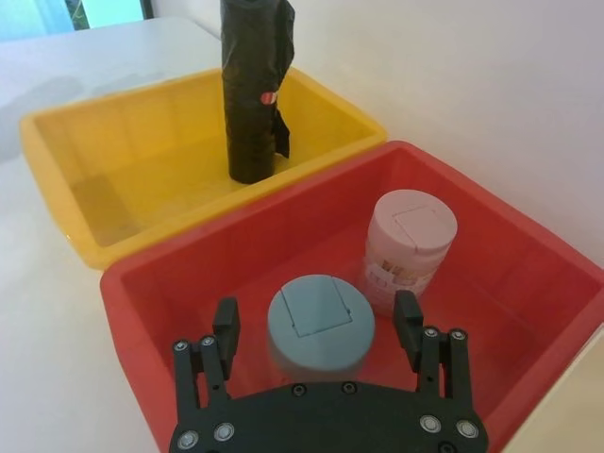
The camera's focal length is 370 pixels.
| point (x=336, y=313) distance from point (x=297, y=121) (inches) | 9.5 |
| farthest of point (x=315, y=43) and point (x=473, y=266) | point (x=315, y=43) |
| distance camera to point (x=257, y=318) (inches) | 9.8 |
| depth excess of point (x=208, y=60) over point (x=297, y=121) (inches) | 5.7 |
